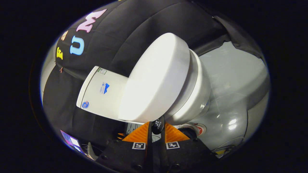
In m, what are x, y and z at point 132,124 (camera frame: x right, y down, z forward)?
(-0.361, 0.603, 1.043)

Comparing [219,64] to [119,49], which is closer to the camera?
[219,64]

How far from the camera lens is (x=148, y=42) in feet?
1.608

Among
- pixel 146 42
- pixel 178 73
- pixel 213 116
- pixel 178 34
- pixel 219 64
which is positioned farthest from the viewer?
pixel 146 42

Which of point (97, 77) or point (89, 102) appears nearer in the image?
point (89, 102)

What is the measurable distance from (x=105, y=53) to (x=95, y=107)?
0.587 metres

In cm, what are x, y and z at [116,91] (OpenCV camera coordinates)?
(-25.1, 1.4, 46.0)

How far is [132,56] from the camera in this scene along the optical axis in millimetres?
614

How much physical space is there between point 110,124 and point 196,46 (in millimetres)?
1573

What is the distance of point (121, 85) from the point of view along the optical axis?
1.596ft

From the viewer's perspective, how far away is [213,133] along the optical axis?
221 mm

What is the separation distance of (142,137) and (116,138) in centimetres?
141.3

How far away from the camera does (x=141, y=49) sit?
55.3cm

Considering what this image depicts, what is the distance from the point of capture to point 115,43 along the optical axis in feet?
1.578

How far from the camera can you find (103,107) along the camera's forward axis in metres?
0.377

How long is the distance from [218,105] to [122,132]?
1413 millimetres

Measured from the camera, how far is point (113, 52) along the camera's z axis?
567mm

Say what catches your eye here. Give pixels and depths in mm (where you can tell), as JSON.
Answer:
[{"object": "white tank", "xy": [101, 91], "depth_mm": 403}, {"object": "rounded bowl", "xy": [195, 106]}, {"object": "booth wall", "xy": [125, 31]}, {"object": "toilet lid", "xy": [156, 79]}, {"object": "seat", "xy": [192, 83]}, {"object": "glossy grey floor", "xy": [231, 79]}]
